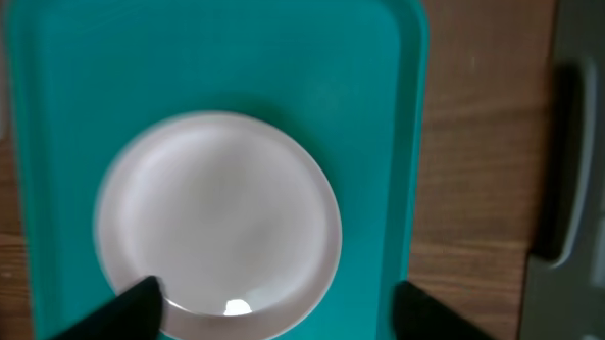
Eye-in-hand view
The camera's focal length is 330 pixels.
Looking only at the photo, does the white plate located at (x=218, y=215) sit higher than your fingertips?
Yes.
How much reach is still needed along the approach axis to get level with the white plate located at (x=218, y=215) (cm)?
About 15.7 centimeters along the axis.
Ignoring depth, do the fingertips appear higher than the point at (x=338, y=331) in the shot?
Yes.
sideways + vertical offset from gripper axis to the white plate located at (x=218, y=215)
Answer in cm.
In the gripper's frame, pointing the fingers straight at the white plate located at (x=218, y=215) calls for a shift of 5.0 centimeters left and 7.4 centimeters down.
